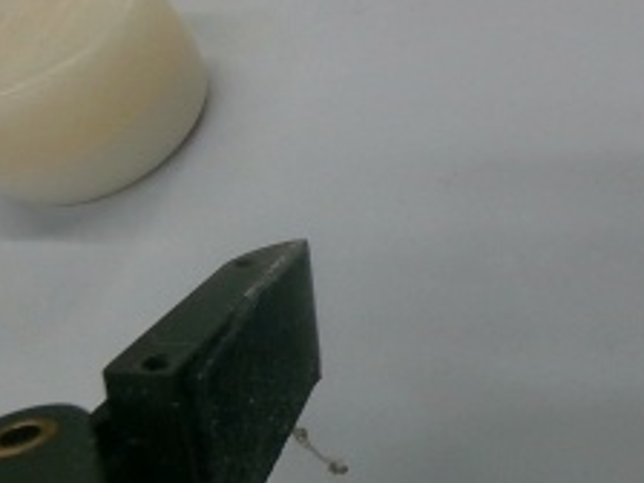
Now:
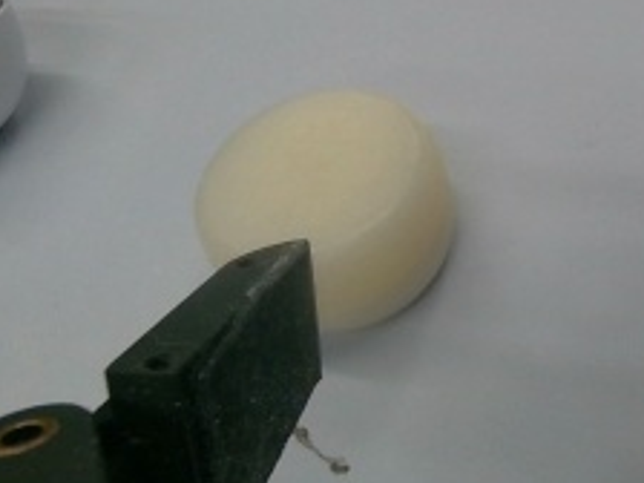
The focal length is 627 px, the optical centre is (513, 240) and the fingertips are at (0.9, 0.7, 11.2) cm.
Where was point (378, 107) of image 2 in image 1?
out of view
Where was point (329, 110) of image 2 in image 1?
out of view
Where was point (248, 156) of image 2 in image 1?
out of view
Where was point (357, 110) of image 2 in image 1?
out of view
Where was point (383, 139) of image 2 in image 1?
out of view
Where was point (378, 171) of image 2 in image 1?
[85, 20]
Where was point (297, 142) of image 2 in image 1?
[7, 3]
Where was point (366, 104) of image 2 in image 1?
out of view
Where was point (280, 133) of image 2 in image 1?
out of view
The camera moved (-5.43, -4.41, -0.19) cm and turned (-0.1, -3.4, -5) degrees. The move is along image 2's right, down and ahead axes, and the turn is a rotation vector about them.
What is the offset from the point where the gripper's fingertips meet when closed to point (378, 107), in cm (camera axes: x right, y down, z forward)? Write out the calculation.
Match in image 1: out of view, so can't triangulate
Depth ≈ 16.8 cm
Right of the camera = (x − centre x) × depth / focal length = (378 − 513) × 16.8 / 627 = -3.6 cm
Down from the camera = (y − centre y) × depth / focal length = (107 − 240) × 16.8 / 627 = -3.6 cm
From the fingertips = (right, down, depth) − fingertips = (-3.6, -3.6, 16.8) − (0.9, 0.7, 11.2) = (-4.5, -4.3, 5.6) cm
Would the fingertips close on that exact spot? no
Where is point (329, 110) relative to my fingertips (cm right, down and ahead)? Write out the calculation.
Match in image 1: out of view, so can't triangulate
Depth ≈ 16.9 cm
Right of the camera = (x − centre x) × depth / focal length = (329 − 513) × 16.9 / 627 = -5.0 cm
Down from the camera = (y − centre y) × depth / focal length = (110 − 240) × 16.9 / 627 = -3.5 cm
From the fingertips = (right, down, depth) − fingertips = (-5.0, -3.5, 16.9) − (0.9, 0.7, 11.2) = (-5.9, -4.2, 5.7) cm
Would the fingertips close on that exact spot? no
